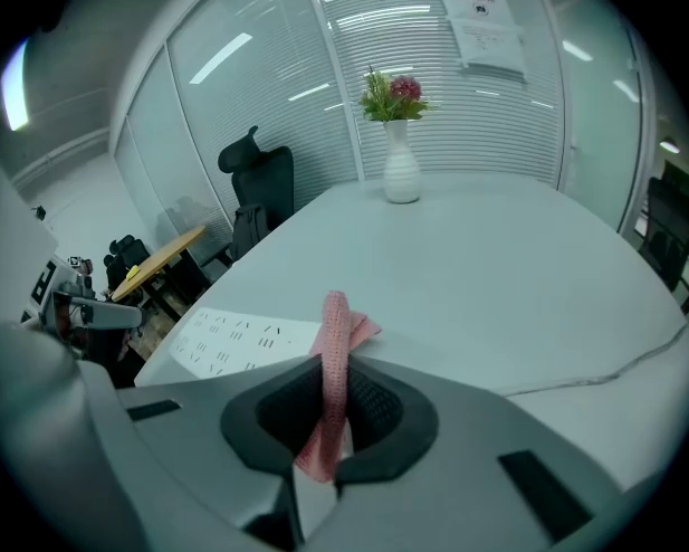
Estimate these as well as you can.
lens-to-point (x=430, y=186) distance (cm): 51
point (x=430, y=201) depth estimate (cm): 40
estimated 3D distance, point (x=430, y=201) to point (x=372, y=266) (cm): 30
